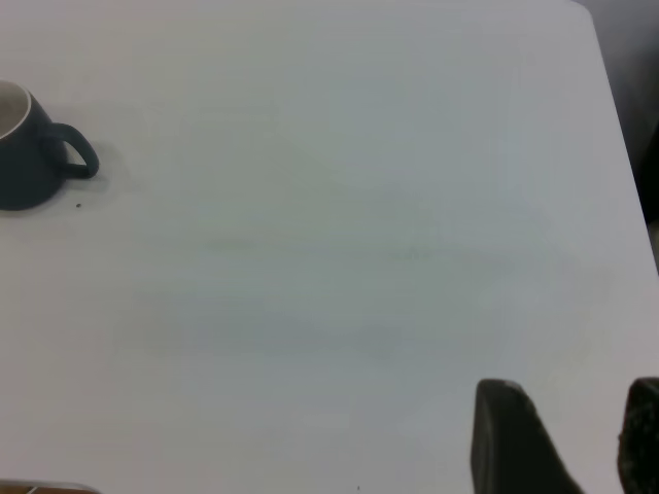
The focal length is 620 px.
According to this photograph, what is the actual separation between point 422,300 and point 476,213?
105 millimetres

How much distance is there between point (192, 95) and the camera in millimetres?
650

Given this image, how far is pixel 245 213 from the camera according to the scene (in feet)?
1.869

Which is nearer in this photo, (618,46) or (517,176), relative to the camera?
(517,176)

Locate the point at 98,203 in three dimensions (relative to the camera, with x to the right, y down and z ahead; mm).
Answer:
(-206, -45, 576)

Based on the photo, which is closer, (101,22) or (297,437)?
(297,437)

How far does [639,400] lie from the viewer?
0.393 ft

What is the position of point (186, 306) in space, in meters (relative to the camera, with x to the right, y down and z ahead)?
(-0.113, 0.045, 0.520)

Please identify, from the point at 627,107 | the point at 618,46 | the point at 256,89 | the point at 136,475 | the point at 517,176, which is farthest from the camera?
the point at 627,107

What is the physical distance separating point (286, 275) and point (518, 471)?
0.451 metres

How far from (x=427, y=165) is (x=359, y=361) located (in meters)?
0.213

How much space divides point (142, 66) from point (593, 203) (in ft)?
1.559

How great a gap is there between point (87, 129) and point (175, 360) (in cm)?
27.2

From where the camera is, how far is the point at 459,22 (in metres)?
0.712

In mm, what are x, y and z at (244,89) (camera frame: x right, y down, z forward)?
(-83, -171, 655)

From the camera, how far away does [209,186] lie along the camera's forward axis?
58.6 centimetres

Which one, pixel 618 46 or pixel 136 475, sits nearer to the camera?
pixel 136 475

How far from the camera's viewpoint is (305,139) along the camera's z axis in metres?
0.618

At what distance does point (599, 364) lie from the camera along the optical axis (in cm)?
49.4

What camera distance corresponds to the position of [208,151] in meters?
0.610

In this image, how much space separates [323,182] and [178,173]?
0.138 m

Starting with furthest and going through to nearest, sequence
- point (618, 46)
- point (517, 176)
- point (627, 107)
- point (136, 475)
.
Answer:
point (627, 107) > point (618, 46) > point (517, 176) > point (136, 475)

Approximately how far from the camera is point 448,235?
0.558 m
